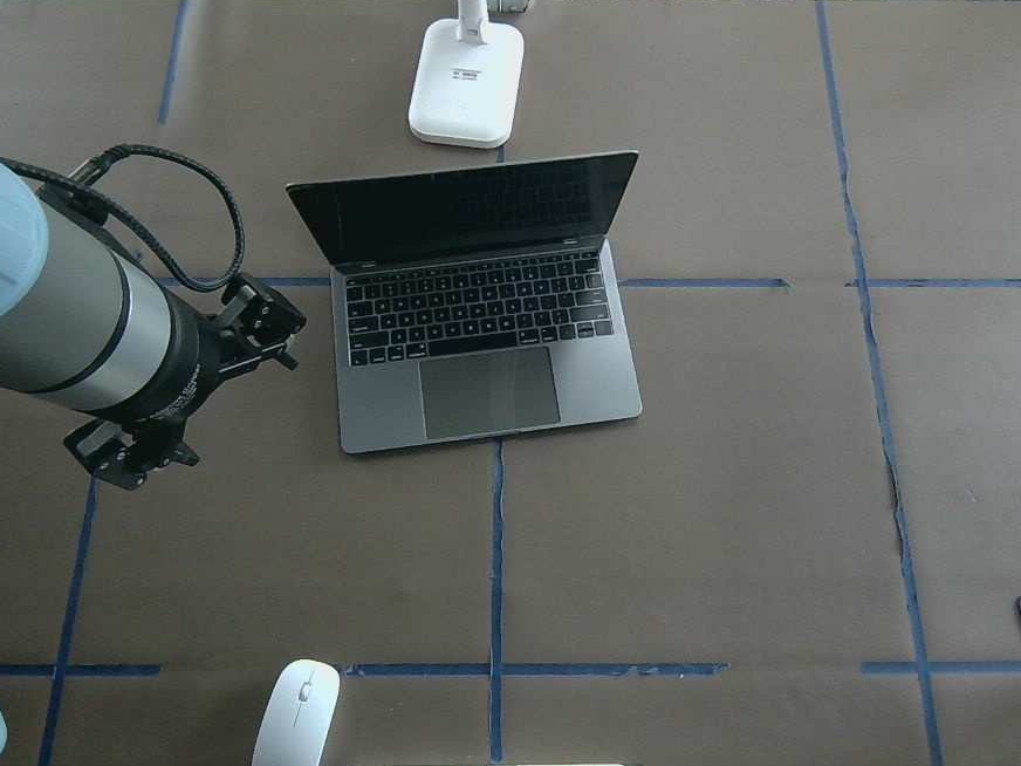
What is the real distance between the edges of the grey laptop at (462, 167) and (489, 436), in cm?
30.5
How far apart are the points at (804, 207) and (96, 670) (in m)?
0.872
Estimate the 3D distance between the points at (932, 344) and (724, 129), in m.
0.343
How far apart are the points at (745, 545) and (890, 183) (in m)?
0.464
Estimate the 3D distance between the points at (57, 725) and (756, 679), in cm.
63.5
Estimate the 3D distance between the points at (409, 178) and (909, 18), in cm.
66.7
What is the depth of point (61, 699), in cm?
73.9
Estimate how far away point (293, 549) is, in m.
0.793
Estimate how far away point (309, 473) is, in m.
0.822
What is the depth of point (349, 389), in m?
0.848
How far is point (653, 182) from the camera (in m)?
0.942
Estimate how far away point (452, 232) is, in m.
0.898
